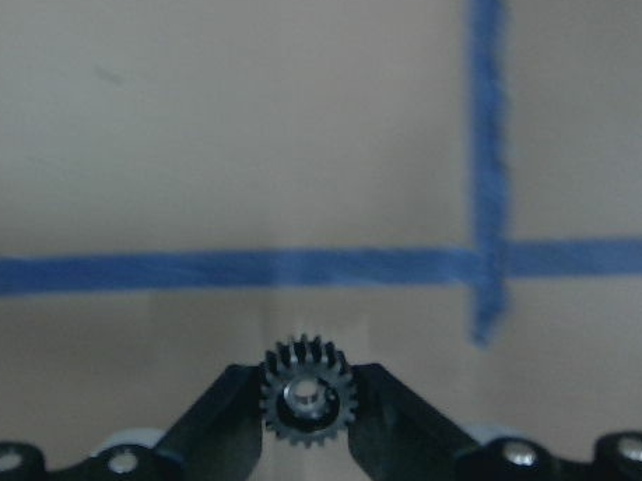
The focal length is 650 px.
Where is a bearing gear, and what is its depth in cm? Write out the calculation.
Position in the image: (308, 389)
Endpoints: (291, 338), (321, 443)
Size in the image = √((321 - 291)² + (443 - 338)²) = 109 px
Real size ≈ 2.4 cm
Distance = focal length · real size / size in the image = 650 · 2.4 / 109 = 14.3 cm
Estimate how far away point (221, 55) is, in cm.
17.6
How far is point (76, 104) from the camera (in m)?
0.178
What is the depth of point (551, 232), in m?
0.182
